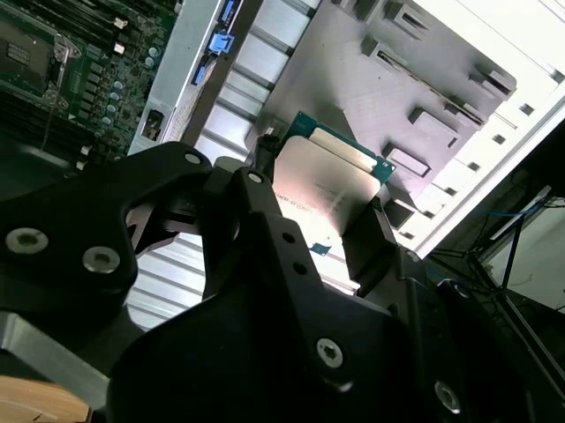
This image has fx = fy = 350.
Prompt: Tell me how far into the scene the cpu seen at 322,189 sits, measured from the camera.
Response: Around 15.5 cm.

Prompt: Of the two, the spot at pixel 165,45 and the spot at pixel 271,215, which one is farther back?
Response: It would be the spot at pixel 165,45.

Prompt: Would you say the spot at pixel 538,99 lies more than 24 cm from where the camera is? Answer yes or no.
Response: yes

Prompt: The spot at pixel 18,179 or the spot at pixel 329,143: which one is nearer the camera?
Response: The spot at pixel 329,143 is closer.

